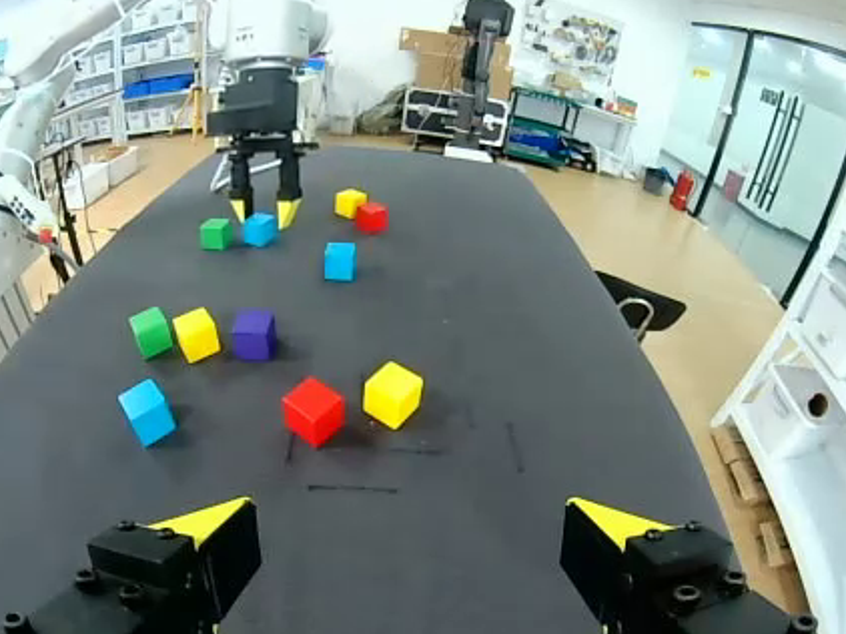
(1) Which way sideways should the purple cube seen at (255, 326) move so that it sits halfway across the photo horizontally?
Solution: Right
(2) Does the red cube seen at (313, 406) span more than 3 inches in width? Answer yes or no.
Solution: No
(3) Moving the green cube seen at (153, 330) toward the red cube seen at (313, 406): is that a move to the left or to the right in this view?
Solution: Right
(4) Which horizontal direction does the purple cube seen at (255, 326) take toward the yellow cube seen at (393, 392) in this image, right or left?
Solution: Right
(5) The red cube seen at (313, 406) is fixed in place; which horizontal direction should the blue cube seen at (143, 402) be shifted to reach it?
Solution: Right
